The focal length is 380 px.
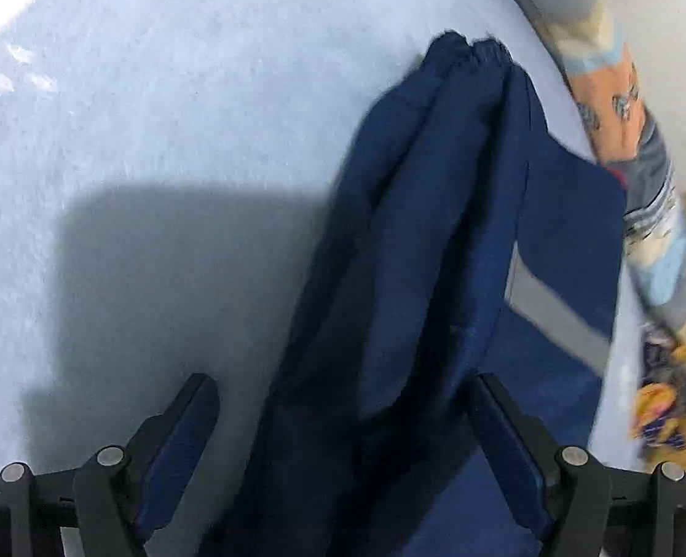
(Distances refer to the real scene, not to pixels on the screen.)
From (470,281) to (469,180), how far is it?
0.043 meters

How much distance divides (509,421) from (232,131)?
0.119 metres

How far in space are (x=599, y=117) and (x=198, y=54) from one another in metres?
0.597

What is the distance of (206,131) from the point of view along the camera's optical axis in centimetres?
10.9

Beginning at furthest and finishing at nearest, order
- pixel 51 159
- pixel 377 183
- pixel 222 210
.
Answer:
pixel 377 183 > pixel 222 210 > pixel 51 159

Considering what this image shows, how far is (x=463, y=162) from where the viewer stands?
0.136 meters

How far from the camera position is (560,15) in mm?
356

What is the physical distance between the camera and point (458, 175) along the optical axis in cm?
13.3

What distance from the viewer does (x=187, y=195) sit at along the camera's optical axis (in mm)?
104

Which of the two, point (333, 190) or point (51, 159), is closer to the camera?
point (51, 159)

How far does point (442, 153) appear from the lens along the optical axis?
132 millimetres

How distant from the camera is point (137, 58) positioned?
9.5 cm

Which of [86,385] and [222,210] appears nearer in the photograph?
[86,385]

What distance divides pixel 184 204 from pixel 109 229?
24 millimetres

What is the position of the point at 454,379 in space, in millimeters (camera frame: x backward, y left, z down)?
(-109, -34, 30)

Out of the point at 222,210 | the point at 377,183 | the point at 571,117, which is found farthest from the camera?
the point at 571,117

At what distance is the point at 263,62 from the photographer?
0.124 meters

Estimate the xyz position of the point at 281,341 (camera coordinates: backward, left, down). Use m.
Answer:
(-0.119, 0.020, 0.020)

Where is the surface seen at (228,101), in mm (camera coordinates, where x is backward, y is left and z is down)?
(-115, 39, -60)

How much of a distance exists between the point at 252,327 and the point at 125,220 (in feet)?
0.164

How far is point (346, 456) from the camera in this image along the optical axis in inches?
4.03

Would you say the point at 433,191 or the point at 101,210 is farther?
the point at 433,191
